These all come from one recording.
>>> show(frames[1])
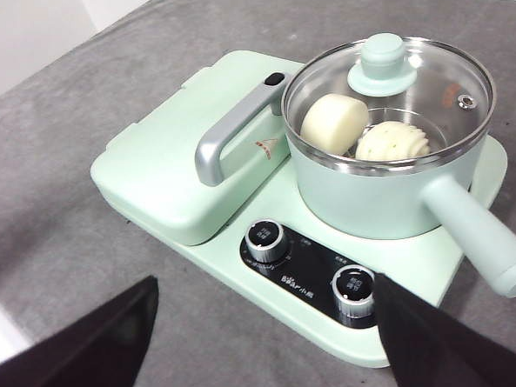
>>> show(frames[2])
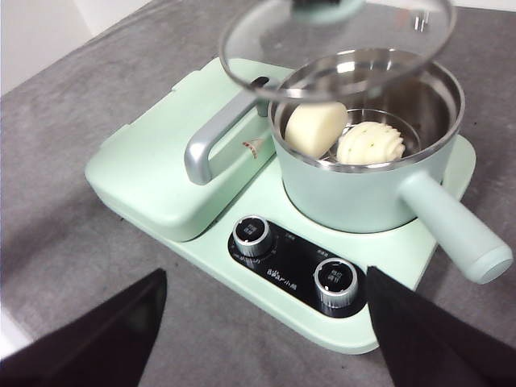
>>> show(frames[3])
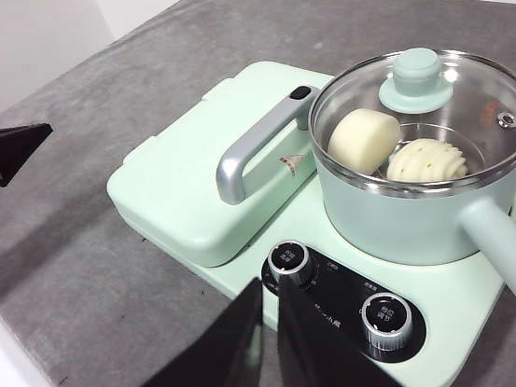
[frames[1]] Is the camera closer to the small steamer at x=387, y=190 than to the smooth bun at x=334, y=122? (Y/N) Y
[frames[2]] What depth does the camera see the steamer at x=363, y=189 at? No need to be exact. 28 cm
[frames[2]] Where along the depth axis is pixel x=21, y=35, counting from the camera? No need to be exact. 120 cm
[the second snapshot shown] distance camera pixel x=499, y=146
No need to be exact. 43 cm
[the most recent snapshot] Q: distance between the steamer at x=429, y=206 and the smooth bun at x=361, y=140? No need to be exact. 8 cm
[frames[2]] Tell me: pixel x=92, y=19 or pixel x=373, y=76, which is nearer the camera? pixel x=373, y=76
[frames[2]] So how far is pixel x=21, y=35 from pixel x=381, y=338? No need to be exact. 149 cm
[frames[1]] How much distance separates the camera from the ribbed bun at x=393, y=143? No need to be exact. 31 cm
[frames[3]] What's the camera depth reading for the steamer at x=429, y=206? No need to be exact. 27 cm
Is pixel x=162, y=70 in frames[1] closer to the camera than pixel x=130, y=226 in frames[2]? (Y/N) N
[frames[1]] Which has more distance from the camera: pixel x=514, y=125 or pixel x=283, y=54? pixel x=283, y=54
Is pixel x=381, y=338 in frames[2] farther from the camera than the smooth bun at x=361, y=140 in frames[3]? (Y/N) N
